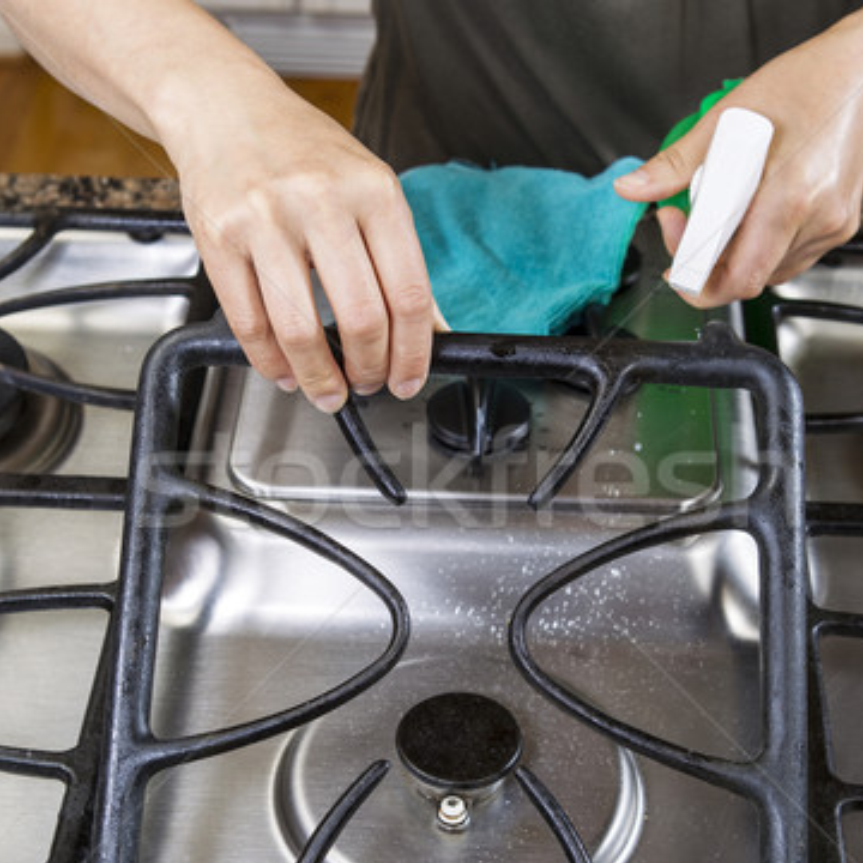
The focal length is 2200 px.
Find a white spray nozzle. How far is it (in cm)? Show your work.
Pixel: (720, 195)
Opposite edges: (684, 293), (751, 111)
Span in the image = sqrt((751 - 684)^2 + (293 - 111)^2) = 194 px
Real span ≈ 8.2 cm
Distance = focal length * real span / span in the image = 2200 * 8.2 / 194 = 93.0 cm
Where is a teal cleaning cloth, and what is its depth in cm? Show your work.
Pixel: (518, 243)
Opposite edges: (418, 238), (626, 245)
Span in the image = sqrt((626 - 418)^2 + (245 - 238)^2) = 208 px
Real span ≈ 10.1 cm
Distance = focal length * real span / span in the image = 2200 * 10.1 / 208 = 106.8 cm
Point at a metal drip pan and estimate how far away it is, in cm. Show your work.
Pixel: (495, 830)
Opposite edges: (274, 797), (643, 811)
Span in the image = sqrt((643 - 274)^2 + (811 - 797)^2) = 369 px
Real span ≈ 15.2 cm
Distance = focal length * real span / span in the image = 2200 * 15.2 / 369 = 90.6 cm
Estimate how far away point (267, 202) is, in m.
0.906
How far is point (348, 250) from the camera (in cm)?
90.2
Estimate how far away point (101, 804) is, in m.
0.857
